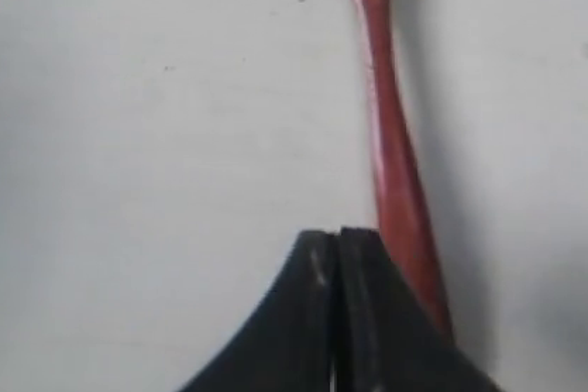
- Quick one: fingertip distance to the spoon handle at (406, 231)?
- The Euclidean distance from the gripper fingertips to the spoon handle at (406, 231) is 49 mm.
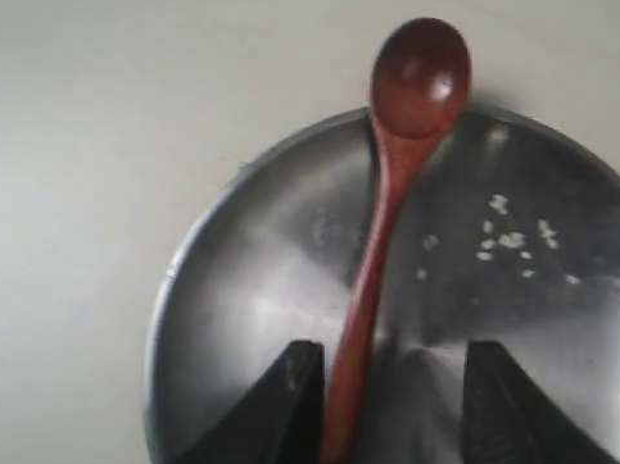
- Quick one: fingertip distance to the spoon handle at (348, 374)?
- The Euclidean distance from the gripper fingertips to the spoon handle at (348, 374) is 106 mm.
